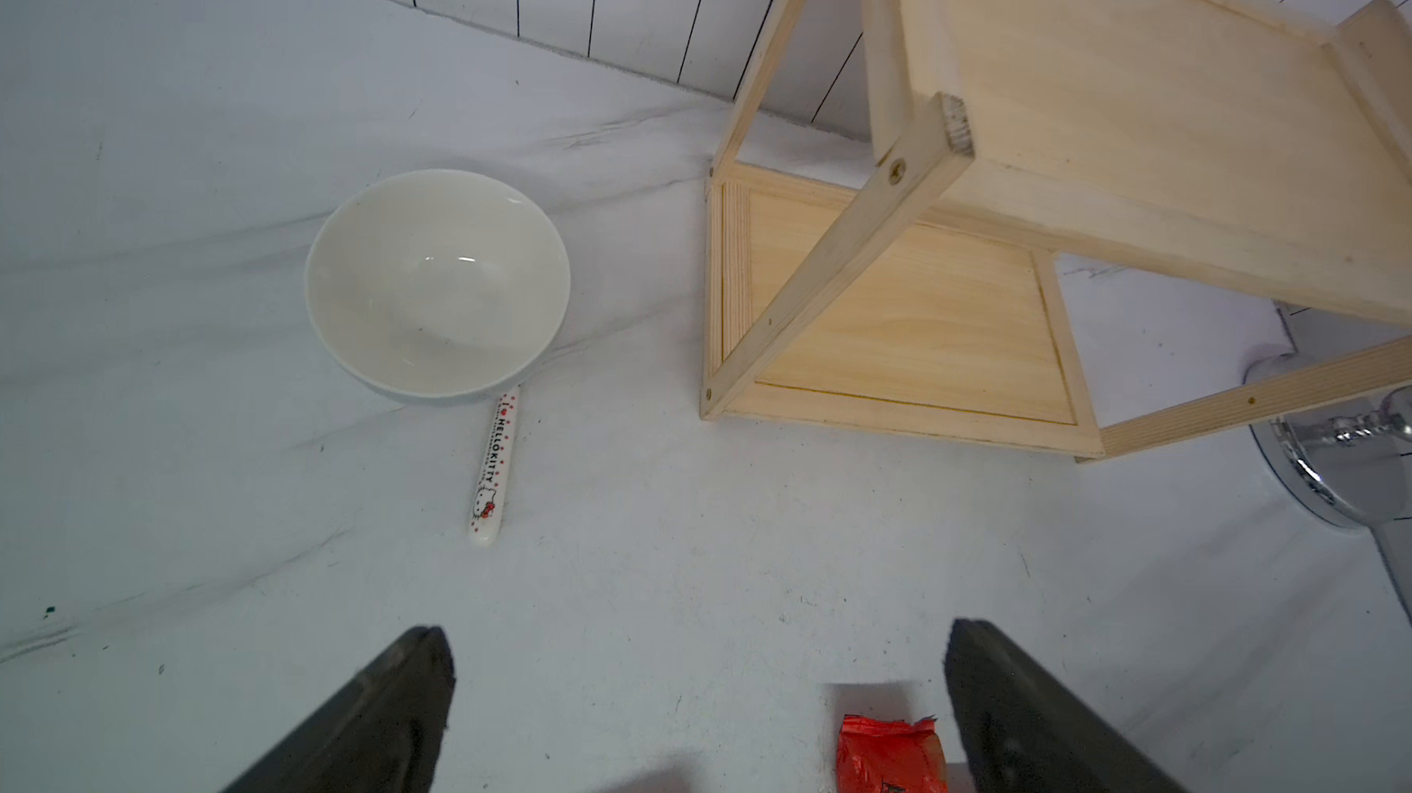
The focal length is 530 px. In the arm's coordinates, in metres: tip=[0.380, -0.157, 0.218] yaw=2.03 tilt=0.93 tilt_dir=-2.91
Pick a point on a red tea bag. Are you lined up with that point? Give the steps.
Red tea bag: pixel (890, 766)
Spot straight below the gripper: (568, 619)
Error right in the image ≈ 0.161 m
Error up in the image ≈ -0.063 m
Image right, in the arm's axes = (cos(yaw), sin(yaw)) = (cos(2.03), sin(2.03)) = (-0.443, 0.896)
Image up, in the arm's axes = (-sin(yaw), cos(yaw)) = (-0.896, -0.443)
Move = error right × image right + error up × image up = 0.161 × (-0.443, 0.896) + (-0.063) × (-0.896, -0.443) = (-0.015, 0.172) m
Goal = tip + move = (0.380, -0.157) + (-0.015, 0.172) = (0.365, 0.015) m
Length of the move = √((-0.015)² + 0.172²) = 0.173 m
Lined up (within 0.02 m)? 0.173 ≥ 0.02, so no
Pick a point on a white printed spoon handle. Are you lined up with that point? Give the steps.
White printed spoon handle: pixel (494, 468)
Spot straight below the gripper: (568, 619)
Error right in the image ≈ -0.045 m
Error up in the image ≈ 0.068 m
Image right, in the arm's axes = (cos(yaw), sin(yaw)) = (cos(2.03), sin(2.03)) = (-0.443, 0.896)
Image up, in the arm's axes = (-sin(yaw), cos(yaw)) = (-0.896, -0.443)
Move = error right × image right + error up × image up = -0.045 × (-0.443, 0.896) + 0.068 × (-0.896, -0.443) = (-0.041, -0.070) m
Goal = tip + move = (0.380, -0.157) + (-0.041, -0.070) = (0.339, -0.227) m
Length of the move = √((-0.041)² + (-0.070)²) = 0.081 m
Lined up (within 0.02 m)? 0.081 ≥ 0.02, so no
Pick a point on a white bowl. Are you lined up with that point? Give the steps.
White bowl: pixel (439, 279)
Spot straight below the gripper: (568, 619)
Error right in the image ≈ -0.091 m
Error up in the image ≈ 0.169 m
Image right, in the arm's axes = (cos(yaw), sin(yaw)) = (cos(2.03), sin(2.03)) = (-0.443, 0.896)
Image up, in the arm's axes = (-sin(yaw), cos(yaw)) = (-0.896, -0.443)
Move = error right × image right + error up × image up = -0.091 × (-0.443, 0.896) + 0.169 × (-0.896, -0.443) = (-0.111, -0.156) m
Goal = tip + move = (0.380, -0.157) + (-0.111, -0.156) = (0.269, -0.313) m
Length of the move = √((-0.111)² + (-0.156)²) = 0.191 m
Lined up (within 0.02 m)? 0.191 ≥ 0.02, so no
